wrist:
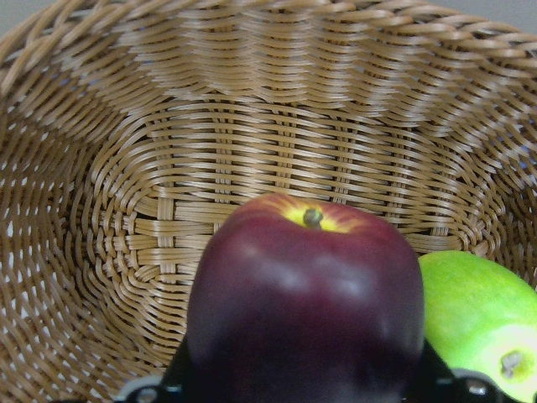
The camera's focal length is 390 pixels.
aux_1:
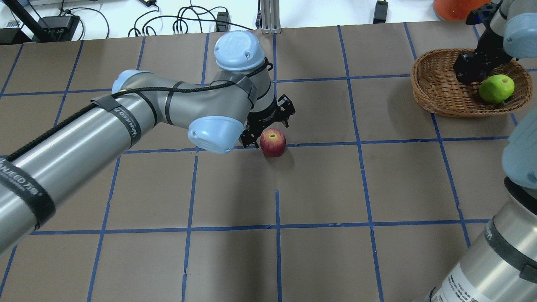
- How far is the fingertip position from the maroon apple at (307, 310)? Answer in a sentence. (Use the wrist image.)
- It's 5.2 cm.
